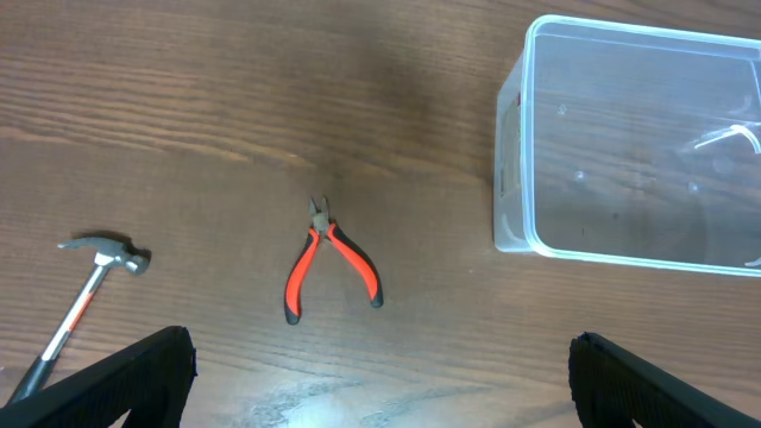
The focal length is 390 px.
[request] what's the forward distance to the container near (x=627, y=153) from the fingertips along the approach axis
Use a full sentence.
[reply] Only counting the approach direction, the container near (x=627, y=153) is forward of the fingertip plane by 0.302 meters.
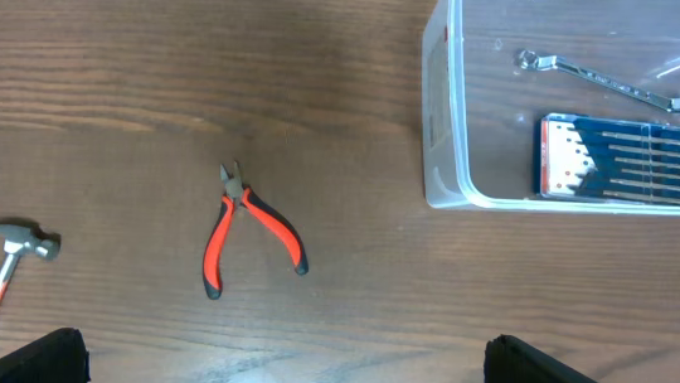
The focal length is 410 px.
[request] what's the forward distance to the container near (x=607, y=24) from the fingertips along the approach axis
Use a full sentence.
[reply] Only counting the approach direction, the container near (x=607, y=24) is forward of the fingertip plane by 0.332 meters.
